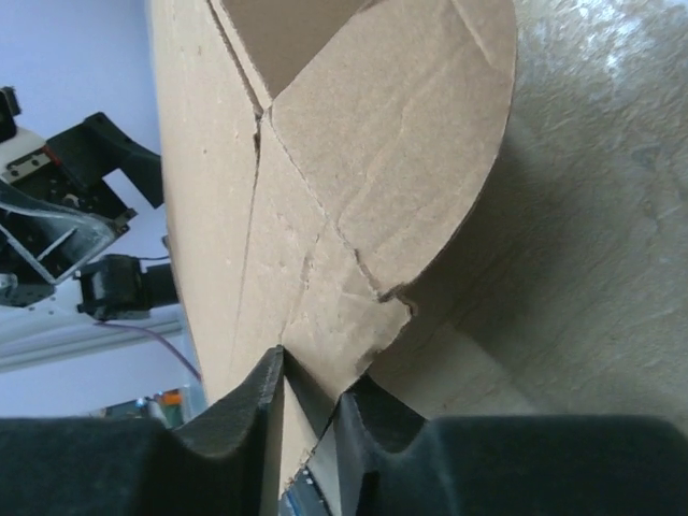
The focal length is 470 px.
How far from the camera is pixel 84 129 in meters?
0.41

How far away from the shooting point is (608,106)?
4.05 inches

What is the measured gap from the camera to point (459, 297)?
0.16 m

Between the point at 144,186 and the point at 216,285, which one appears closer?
the point at 216,285

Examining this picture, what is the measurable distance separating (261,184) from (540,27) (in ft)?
0.27

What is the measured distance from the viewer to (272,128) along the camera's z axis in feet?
0.38

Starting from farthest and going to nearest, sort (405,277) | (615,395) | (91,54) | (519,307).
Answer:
1. (91,54)
2. (519,307)
3. (615,395)
4. (405,277)

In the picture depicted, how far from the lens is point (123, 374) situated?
1.02m

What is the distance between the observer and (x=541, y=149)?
0.12 m

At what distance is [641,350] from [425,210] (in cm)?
6.3

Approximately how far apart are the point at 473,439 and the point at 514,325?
109 millimetres

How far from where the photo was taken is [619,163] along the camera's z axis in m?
0.10

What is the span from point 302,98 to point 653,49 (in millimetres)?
70

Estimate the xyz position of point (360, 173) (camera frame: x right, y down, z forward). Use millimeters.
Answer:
(3, -17, 94)

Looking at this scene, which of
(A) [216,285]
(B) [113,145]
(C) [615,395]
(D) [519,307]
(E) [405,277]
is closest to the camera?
(E) [405,277]

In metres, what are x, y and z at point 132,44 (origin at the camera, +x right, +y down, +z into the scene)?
(-0.357, -0.360, 0.765)

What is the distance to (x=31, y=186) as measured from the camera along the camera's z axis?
380mm

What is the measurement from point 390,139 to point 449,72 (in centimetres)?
1.5

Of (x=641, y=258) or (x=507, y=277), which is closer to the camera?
(x=641, y=258)

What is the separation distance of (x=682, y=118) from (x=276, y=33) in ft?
0.32

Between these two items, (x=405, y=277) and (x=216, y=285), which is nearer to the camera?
(x=405, y=277)

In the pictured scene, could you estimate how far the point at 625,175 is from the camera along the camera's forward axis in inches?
4.04

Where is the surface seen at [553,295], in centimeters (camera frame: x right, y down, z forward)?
(5.4, 1.0, 12.4)
